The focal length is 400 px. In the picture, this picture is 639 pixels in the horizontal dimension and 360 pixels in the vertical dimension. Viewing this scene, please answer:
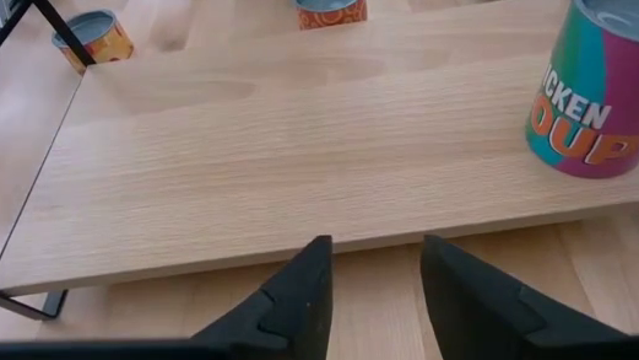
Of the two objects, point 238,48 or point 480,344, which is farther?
point 238,48

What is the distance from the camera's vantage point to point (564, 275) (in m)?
0.221

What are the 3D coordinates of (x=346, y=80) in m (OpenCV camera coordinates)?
(0.020, -0.071, 0.288)

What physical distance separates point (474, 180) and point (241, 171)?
5.49 inches

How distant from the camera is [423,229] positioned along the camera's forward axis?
0.208 metres

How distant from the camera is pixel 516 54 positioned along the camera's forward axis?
0.909ft

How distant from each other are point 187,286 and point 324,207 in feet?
0.355

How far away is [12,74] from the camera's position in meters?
0.453

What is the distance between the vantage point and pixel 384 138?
25.0cm

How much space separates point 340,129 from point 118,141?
15.5cm

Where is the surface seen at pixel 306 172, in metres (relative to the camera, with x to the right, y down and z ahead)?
(-0.008, -0.004, 0.243)

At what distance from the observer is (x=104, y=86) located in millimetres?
329

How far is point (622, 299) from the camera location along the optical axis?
0.208m

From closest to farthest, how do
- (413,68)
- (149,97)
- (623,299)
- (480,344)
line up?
(480,344), (623,299), (413,68), (149,97)

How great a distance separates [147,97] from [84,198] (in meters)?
0.093

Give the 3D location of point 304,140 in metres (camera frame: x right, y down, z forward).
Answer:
(-0.009, -0.025, 0.259)

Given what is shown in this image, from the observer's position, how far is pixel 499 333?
0.063 meters

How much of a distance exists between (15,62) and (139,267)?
0.386m

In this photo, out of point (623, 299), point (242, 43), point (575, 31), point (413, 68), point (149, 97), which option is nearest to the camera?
point (575, 31)

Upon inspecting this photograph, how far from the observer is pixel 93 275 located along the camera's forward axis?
22.3cm

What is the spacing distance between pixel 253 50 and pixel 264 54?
1.1 cm

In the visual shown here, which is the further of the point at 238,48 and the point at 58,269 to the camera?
the point at 238,48

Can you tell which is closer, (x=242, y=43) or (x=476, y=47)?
(x=476, y=47)
